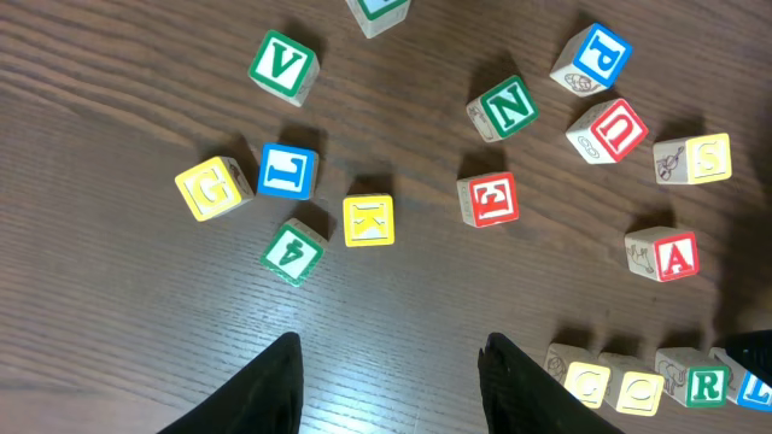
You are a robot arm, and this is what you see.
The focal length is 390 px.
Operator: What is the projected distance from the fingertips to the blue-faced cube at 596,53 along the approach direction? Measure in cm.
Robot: 19.0 cm
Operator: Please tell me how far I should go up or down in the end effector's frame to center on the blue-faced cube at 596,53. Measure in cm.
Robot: up: 5.7 cm
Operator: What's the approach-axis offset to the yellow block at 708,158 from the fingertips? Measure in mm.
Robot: 174 mm
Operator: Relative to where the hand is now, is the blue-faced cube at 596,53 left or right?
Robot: right
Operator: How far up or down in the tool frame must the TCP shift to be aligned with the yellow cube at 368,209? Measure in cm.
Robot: down: 2.9 cm
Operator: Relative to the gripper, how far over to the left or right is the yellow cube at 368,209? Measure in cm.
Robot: left: 1.2 cm
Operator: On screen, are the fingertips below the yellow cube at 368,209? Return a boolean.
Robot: true
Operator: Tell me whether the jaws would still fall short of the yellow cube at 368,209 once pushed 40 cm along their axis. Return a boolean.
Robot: false
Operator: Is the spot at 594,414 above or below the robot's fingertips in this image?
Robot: below
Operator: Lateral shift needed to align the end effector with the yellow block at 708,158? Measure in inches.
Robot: right: 8.2 in
